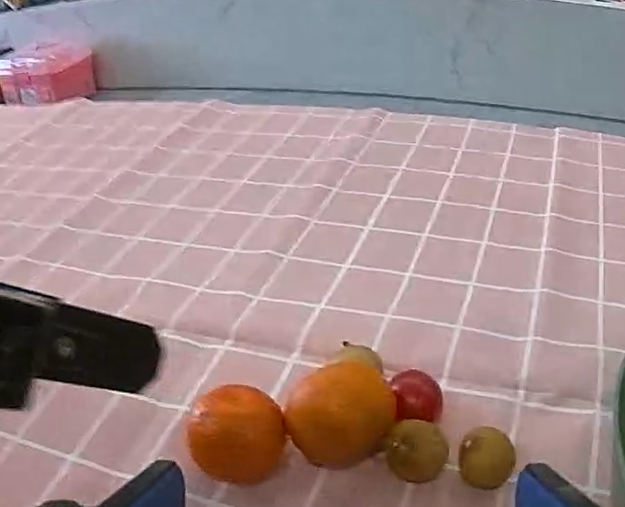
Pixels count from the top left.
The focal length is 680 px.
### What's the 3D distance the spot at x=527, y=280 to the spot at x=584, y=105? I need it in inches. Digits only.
56.9

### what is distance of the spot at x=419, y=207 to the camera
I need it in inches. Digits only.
19.1

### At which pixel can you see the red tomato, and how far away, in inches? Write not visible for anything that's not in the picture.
x=418, y=395, 11.7 in

